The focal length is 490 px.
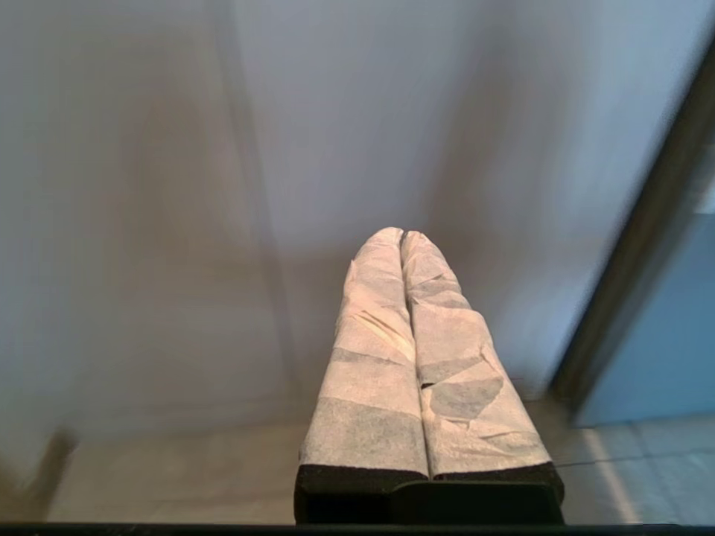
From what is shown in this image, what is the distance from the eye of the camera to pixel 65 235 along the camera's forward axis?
0.651m

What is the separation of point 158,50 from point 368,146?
0.252 meters

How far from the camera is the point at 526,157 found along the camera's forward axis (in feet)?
2.081

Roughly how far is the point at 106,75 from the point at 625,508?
1.109 meters

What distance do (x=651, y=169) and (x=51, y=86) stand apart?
774mm

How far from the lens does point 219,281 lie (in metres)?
0.743

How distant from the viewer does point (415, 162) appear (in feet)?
2.046

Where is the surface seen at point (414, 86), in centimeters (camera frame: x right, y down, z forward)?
(6.4, -20.5, 55.0)

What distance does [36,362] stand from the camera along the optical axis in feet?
2.740

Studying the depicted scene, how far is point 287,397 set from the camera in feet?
3.277

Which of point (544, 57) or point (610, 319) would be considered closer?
point (544, 57)

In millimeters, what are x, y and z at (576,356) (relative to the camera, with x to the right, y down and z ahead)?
(441, 178, 966)

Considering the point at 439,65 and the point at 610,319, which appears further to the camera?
the point at 610,319

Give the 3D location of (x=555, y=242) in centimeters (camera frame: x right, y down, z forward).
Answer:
(30.7, -4.0, 74.7)

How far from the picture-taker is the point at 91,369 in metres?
0.870

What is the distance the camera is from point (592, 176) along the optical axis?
0.666 m

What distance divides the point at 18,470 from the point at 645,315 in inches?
44.36

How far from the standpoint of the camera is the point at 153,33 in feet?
1.591

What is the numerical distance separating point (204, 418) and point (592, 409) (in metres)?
0.810

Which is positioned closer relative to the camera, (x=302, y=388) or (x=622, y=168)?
(x=622, y=168)

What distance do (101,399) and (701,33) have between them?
1.105 m
